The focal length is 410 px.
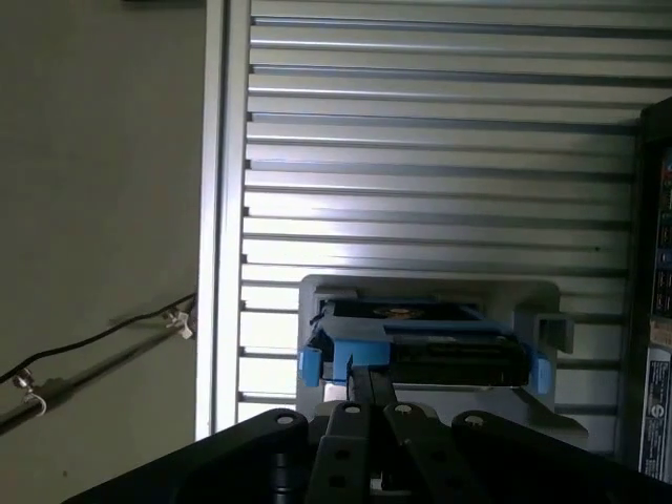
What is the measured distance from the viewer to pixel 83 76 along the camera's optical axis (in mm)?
1135

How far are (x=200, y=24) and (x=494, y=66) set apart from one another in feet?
3.462

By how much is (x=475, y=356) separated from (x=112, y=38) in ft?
4.379

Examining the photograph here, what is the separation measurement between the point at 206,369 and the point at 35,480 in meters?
1.237

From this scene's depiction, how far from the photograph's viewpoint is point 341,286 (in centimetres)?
34.3

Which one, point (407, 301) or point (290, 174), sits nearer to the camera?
point (407, 301)

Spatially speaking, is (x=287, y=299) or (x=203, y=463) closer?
(x=203, y=463)

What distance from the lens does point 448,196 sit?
34.3 centimetres

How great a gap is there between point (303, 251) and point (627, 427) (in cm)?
30.3

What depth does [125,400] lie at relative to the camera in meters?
1.152

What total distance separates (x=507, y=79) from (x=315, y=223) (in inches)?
7.85

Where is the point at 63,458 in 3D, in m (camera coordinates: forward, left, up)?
(1.162, 0.783, -0.582)

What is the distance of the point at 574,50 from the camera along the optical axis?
13.26 inches

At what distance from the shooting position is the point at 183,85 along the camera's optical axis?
1128 mm

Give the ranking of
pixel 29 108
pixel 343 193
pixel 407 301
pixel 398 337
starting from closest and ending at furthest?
pixel 398 337, pixel 407 301, pixel 343 193, pixel 29 108

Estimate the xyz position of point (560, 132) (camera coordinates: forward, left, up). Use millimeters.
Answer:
(339, -185, 101)

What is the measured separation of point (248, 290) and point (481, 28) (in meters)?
0.293

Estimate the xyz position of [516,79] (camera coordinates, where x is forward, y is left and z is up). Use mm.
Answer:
(339, -148, 145)

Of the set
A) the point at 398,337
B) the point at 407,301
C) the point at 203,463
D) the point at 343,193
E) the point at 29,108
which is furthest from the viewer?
the point at 29,108

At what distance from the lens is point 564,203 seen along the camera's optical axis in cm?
34.0

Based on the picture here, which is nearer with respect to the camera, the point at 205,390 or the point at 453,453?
the point at 453,453

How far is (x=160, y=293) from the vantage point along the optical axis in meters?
1.135

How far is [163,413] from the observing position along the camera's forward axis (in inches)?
45.32
